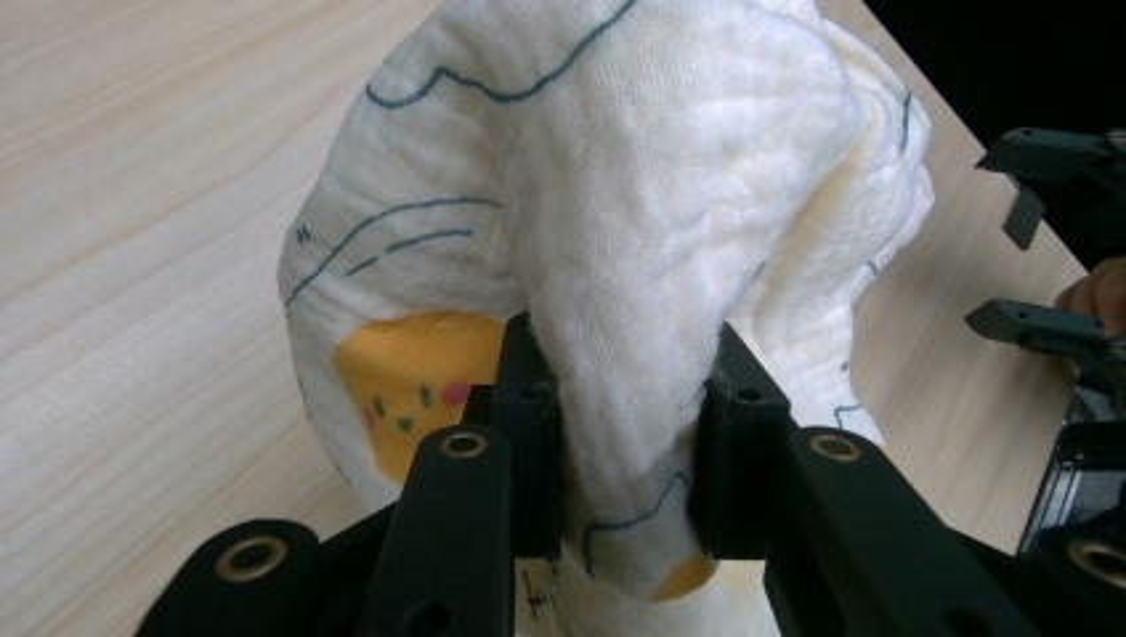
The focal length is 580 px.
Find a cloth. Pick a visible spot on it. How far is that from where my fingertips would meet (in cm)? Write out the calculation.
Where the fingertips would meet: pixel (615, 351), depth ≈ 11.2 cm
Cloth: pixel (628, 165), depth ≈ 7.1 cm
Forward = object depth - fingertip depth = 7.1 - 11.2 = -4.1 cm
Right of the fingertips ≈ -0.2 cm
Down from the fingertips ≈ -2.5 cm
Distance = √(forward² + right² + down²) = √((-4.1)² + (-0.2)² + (-2.5)²) = 4.8 cm
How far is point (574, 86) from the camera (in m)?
0.07
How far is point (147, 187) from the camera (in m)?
0.19
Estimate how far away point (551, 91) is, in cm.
7.3
